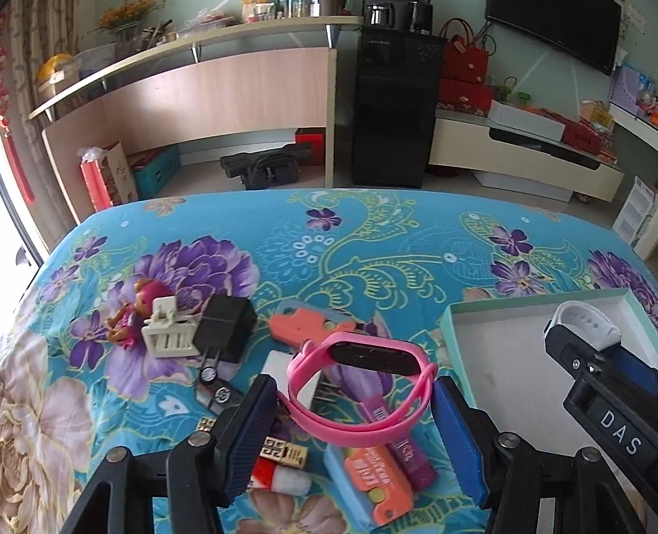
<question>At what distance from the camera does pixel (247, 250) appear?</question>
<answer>About 33.9 cm from the camera.</answer>
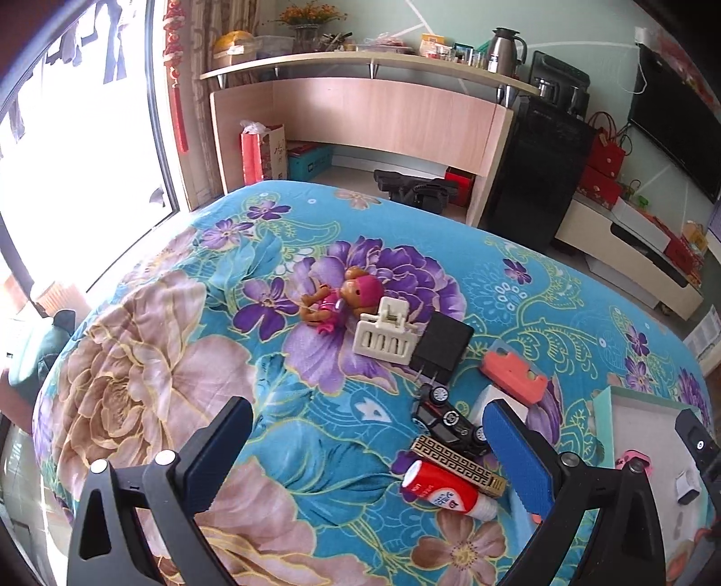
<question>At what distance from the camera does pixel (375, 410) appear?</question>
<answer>About 20.8 cm from the camera.</answer>
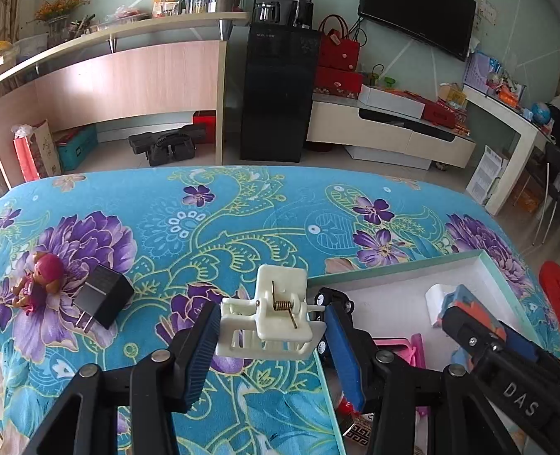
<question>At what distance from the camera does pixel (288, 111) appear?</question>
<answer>About 115.2 cm from the camera.</answer>
